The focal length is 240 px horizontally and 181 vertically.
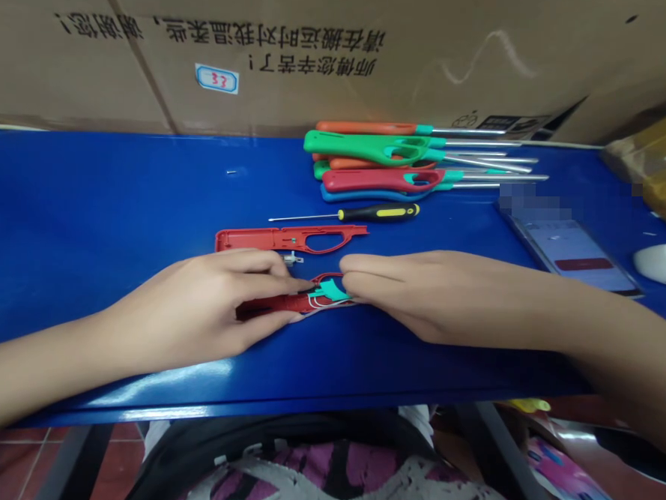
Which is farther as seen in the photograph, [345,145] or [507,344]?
[345,145]

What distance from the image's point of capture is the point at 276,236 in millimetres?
232

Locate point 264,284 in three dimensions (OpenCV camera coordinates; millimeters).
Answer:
(-43, 28, 143)

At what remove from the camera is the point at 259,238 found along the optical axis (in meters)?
0.227

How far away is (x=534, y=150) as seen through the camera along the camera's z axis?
0.432 m

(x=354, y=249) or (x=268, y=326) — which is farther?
(x=354, y=249)

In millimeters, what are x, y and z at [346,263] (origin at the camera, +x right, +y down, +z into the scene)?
(8, 13, 173)

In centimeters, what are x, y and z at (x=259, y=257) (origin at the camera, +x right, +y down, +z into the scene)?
(-5.1, 0.7, 15.9)

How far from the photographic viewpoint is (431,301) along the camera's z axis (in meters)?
0.140

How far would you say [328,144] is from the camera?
9.98 inches

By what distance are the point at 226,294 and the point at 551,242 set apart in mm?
336

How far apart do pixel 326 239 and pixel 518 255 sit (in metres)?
0.208

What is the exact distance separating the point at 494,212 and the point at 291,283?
0.282m

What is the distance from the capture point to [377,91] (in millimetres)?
294

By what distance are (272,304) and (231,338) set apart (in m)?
0.064

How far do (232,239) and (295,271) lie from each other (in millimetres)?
74

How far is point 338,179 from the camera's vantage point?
25.7 centimetres

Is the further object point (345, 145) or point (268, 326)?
point (345, 145)

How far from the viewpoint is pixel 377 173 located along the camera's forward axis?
0.275 metres

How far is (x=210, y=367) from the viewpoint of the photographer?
16.1 cm

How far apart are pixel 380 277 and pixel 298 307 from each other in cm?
8.4
